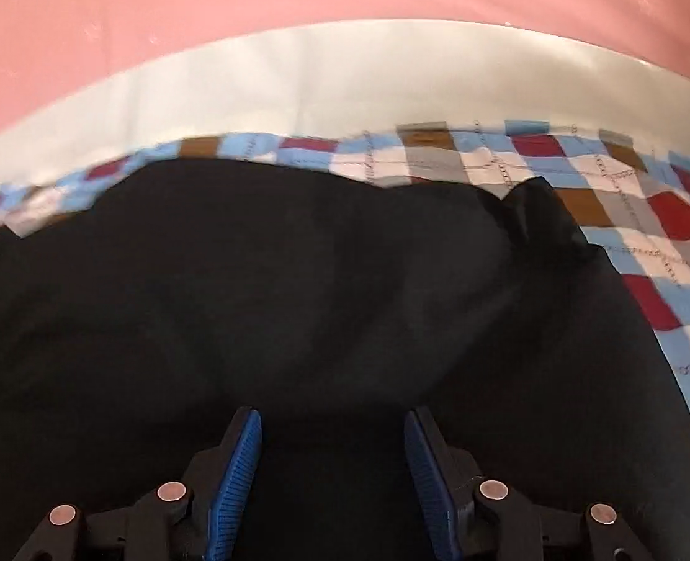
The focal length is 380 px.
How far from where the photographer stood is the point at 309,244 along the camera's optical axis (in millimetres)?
155

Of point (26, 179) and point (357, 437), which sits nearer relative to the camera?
point (357, 437)

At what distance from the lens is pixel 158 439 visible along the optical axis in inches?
4.23

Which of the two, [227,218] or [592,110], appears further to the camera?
[592,110]

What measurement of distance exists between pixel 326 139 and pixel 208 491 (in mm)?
507

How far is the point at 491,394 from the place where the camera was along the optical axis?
0.12 metres

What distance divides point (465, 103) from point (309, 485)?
507 millimetres

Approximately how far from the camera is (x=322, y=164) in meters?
0.41

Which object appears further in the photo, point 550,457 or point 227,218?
point 227,218

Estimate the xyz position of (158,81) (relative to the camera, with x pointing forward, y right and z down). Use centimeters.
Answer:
(45.8, -26.7, -30.1)

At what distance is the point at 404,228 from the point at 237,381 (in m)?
0.09

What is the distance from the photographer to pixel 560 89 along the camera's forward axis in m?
0.43

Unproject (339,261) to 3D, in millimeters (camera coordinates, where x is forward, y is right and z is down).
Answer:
(150, -2, -7)

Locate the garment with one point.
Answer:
[539,210]

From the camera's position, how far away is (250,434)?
95mm

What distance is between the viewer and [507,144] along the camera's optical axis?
446mm

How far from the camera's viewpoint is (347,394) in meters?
0.12

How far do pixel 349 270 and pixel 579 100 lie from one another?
1.687ft
